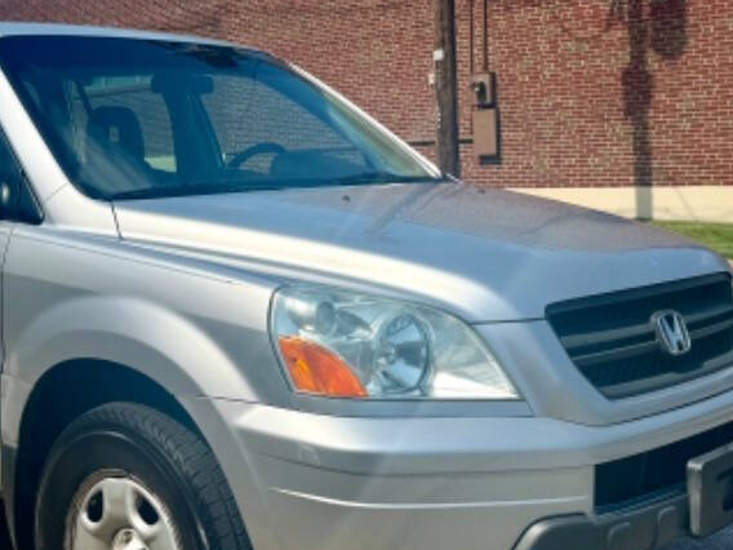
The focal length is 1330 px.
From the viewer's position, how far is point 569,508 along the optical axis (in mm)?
3106

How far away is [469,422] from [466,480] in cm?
13

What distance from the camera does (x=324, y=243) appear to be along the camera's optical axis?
3297 mm

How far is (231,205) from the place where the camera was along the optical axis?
370cm

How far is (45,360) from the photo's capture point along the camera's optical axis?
3.56m

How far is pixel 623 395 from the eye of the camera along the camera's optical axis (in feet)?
11.0

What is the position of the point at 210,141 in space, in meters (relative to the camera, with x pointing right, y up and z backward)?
(-0.52, 0.45, -4.42)

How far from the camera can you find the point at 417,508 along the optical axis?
2978 mm

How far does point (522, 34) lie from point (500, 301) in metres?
17.7

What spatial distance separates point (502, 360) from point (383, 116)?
19.2m

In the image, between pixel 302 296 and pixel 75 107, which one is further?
pixel 75 107

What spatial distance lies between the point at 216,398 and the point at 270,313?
0.79 ft

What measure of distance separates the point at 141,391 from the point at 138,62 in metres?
1.56

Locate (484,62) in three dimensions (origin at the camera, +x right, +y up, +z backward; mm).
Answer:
(1815, 3302, -20903)

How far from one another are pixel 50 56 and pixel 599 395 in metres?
2.12

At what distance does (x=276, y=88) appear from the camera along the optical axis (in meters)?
4.92

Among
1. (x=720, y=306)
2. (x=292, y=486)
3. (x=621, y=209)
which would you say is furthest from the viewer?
(x=621, y=209)

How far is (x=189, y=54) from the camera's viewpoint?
479cm

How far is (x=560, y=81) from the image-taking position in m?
20.0

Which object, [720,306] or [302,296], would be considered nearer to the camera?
[302,296]

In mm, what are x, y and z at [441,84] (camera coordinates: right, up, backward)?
(920, 2349, -16541)

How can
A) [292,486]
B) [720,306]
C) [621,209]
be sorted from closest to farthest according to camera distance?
[292,486]
[720,306]
[621,209]

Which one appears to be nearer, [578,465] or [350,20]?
[578,465]
